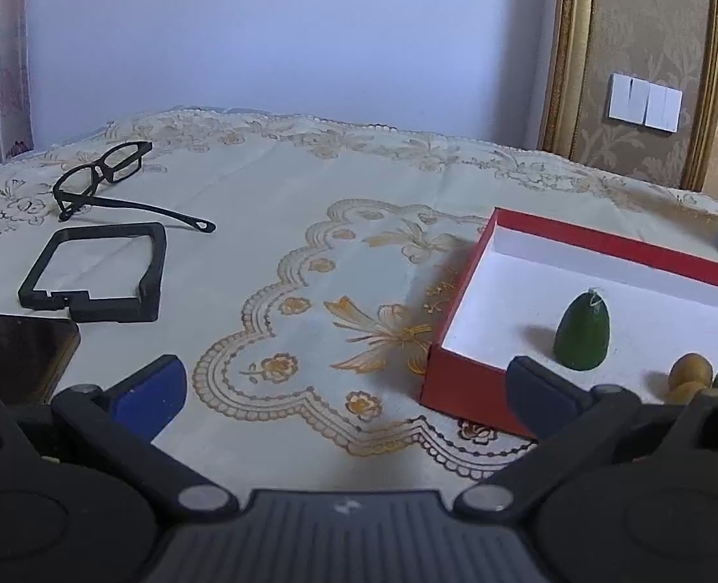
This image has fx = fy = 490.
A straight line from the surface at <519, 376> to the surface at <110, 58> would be 112.2 centimeters long.
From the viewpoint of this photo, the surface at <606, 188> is 54.3 centimeters away.
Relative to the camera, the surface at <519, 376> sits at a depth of 13.0 centimeters.
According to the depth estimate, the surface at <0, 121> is 91.8 centimeters from the camera.
